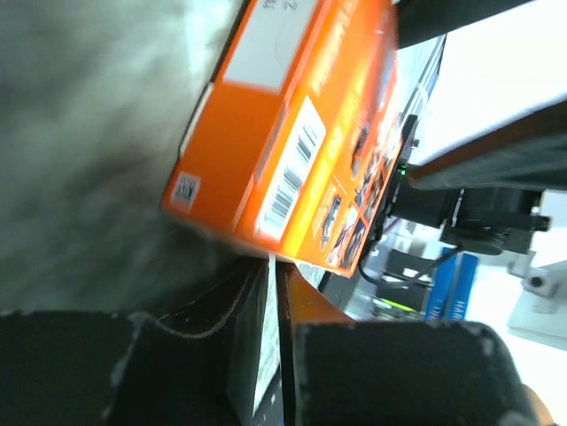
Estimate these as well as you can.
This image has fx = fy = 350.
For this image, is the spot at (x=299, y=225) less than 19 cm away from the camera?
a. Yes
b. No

a. Yes

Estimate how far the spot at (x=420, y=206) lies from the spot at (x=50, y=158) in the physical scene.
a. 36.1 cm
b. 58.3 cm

a. 36.1 cm

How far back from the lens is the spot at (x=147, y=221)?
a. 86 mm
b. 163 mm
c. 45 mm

a. 86 mm

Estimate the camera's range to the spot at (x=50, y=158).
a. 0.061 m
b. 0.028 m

a. 0.061 m

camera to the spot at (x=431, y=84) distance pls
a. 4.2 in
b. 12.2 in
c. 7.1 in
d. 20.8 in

d. 20.8 in

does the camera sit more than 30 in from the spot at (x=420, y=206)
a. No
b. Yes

a. No

